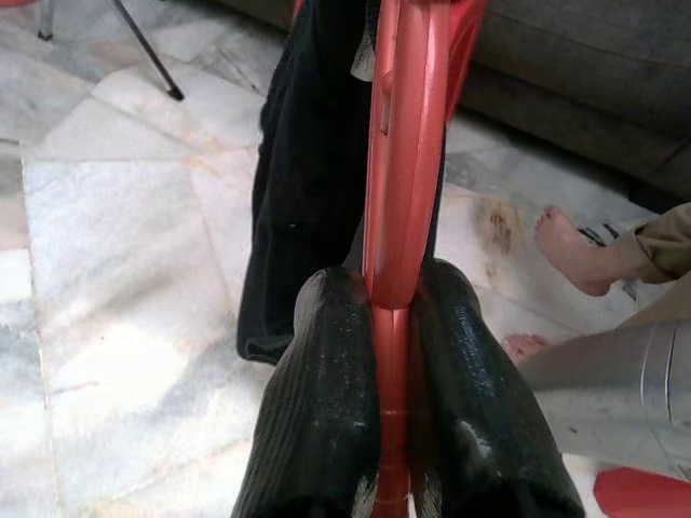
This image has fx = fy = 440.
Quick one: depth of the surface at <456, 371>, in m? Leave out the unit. 0.062
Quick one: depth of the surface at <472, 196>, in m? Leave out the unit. 1.042
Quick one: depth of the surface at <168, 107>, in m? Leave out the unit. 1.038
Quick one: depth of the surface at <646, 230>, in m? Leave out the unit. 0.632
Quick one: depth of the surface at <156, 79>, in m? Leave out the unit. 1.082
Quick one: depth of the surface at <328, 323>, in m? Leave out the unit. 0.071
